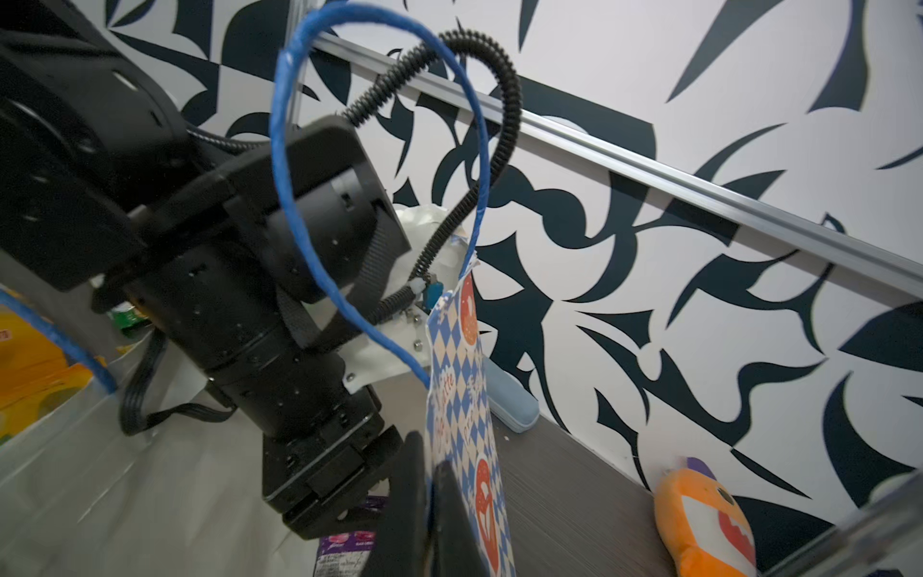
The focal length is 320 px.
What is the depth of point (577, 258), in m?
0.550
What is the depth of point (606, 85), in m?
0.475
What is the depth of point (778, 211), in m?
0.401
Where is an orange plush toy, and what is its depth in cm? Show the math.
Pixel: (703, 525)
Endpoints: (664, 543), (740, 509)
Span in the image = sqrt((740 - 664)**2 + (543 - 509)**2) = 83 px
True span ~ 10.6 cm
Distance from the camera = focal length * true span / span in the image = 320 * 10.6 / 83 = 40.9 cm
